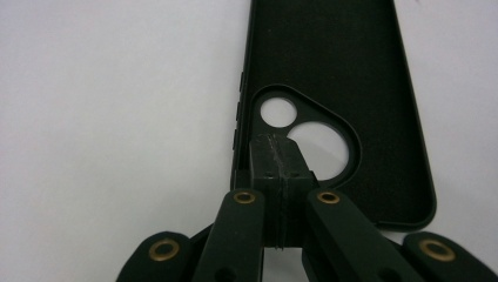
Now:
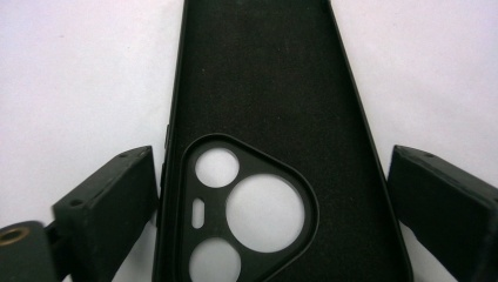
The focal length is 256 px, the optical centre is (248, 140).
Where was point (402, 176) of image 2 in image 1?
on the gripper
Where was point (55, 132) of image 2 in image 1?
out of view
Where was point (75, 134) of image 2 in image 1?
out of view
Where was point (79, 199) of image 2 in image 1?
on the gripper
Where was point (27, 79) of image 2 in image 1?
out of view
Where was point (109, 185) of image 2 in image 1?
on the gripper
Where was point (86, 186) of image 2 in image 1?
on the gripper
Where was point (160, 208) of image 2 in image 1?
on the gripper
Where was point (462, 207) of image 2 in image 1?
on the gripper
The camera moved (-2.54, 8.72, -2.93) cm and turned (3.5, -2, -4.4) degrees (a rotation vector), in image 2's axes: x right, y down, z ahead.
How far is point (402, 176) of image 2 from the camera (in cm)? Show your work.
Same point in image 1: it moves with the camera, so can't triangulate
Depth ≈ 7.9 cm
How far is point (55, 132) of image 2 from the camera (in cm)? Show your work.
Same point in image 1: out of view, so can't triangulate
Depth ≈ 11.2 cm
